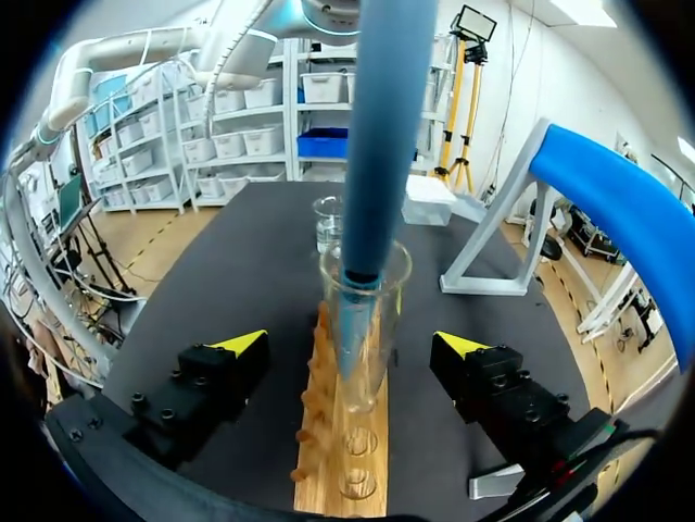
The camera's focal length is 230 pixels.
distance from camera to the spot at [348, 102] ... 144cm
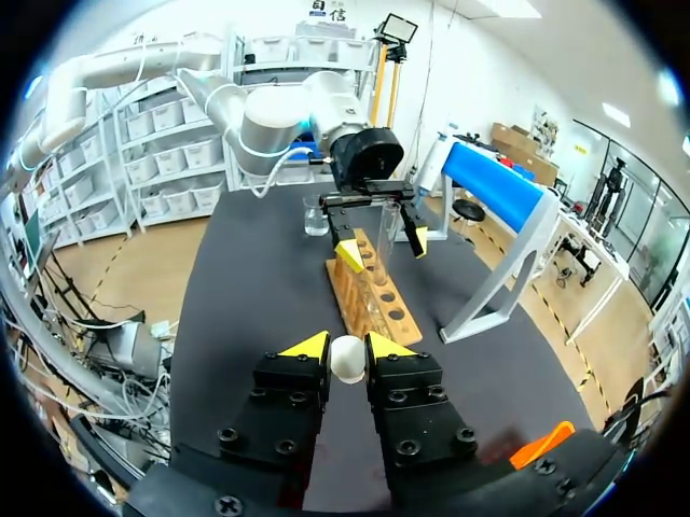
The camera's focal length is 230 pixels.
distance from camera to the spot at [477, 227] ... 227cm
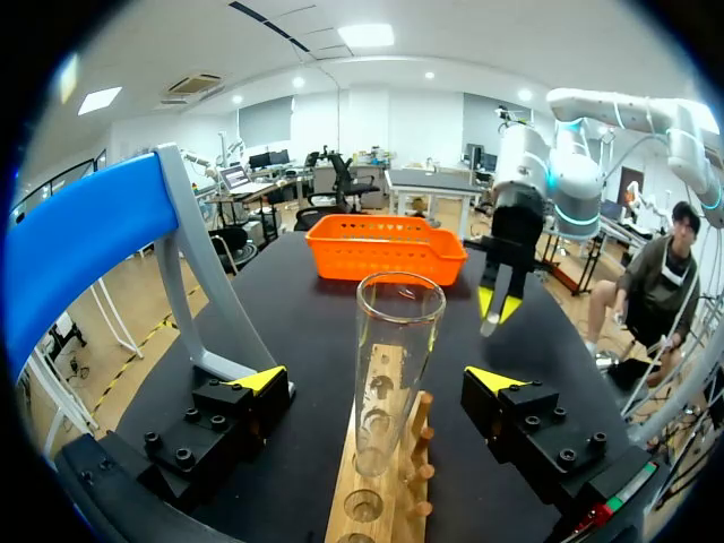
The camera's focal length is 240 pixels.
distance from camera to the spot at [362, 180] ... 346cm
